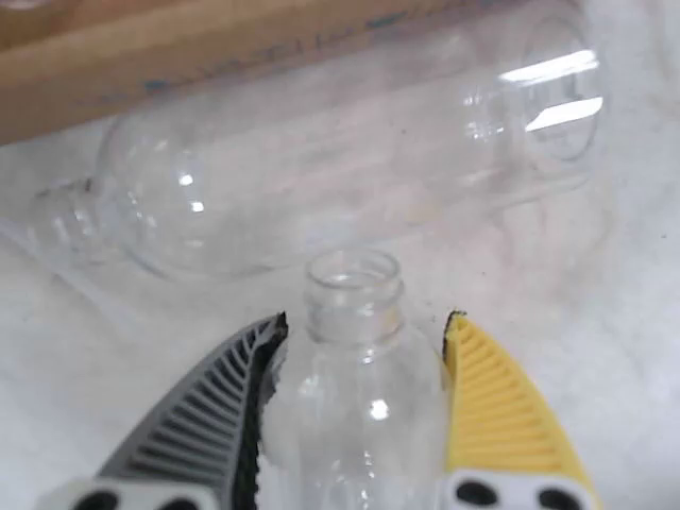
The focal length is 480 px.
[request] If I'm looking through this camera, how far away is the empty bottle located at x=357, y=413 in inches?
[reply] 5.0 in.
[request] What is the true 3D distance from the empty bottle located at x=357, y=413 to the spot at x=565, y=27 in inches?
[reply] 4.7 in.
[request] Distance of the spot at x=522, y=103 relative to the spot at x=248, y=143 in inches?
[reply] 3.0 in.
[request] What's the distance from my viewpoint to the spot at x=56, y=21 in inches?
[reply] 4.8 in.
